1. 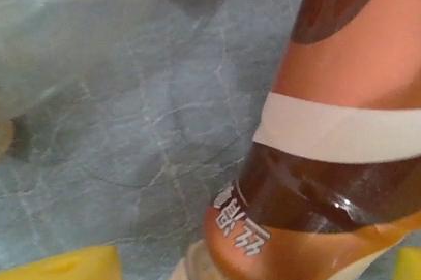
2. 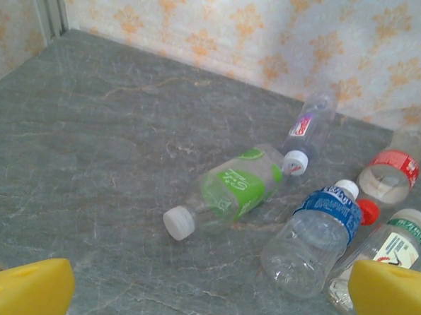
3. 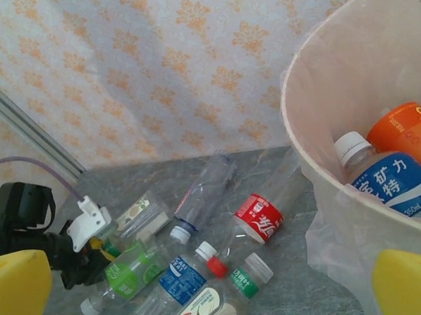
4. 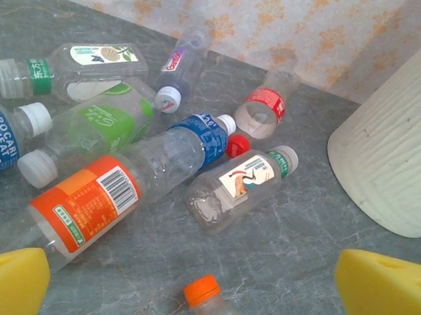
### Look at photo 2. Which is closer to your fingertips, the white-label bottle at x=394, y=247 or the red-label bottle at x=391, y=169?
The white-label bottle

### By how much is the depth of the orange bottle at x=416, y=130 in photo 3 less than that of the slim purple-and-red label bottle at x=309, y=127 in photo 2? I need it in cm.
10.9 centimeters

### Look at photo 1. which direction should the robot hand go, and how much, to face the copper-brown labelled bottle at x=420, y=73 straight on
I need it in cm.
Right by 2.2 centimeters and up by 5.3 centimeters

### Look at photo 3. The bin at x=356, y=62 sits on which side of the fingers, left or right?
Right

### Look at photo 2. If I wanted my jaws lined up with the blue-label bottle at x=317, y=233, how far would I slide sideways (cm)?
Right by 10.6 centimeters

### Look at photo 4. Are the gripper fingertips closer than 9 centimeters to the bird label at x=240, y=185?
No

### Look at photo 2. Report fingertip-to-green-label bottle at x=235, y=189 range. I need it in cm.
20.0 centimeters

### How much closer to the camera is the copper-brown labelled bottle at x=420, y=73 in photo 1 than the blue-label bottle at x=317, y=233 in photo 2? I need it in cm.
22.1 centimeters

